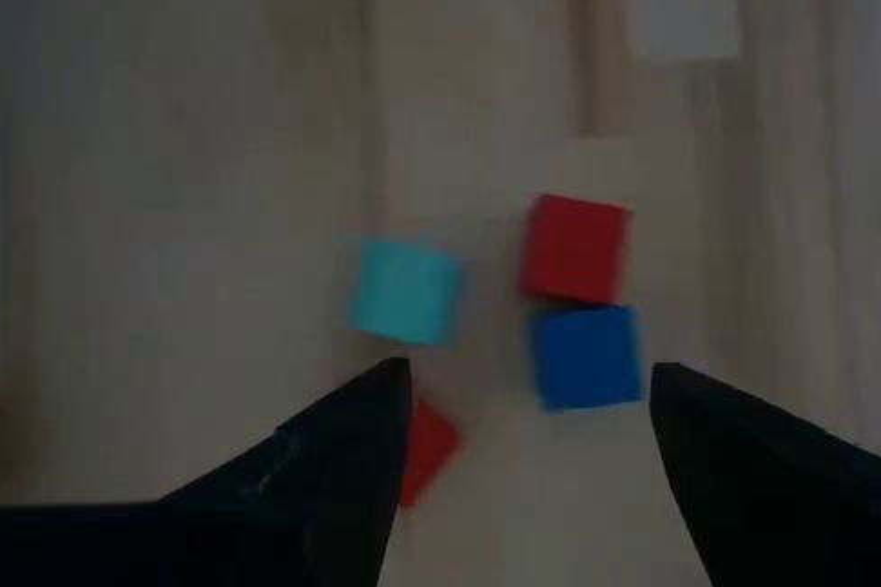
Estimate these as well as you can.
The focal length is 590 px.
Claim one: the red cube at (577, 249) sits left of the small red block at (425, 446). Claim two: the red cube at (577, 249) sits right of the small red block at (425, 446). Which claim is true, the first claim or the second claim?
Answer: the second claim
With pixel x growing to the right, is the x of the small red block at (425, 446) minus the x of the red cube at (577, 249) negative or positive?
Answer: negative
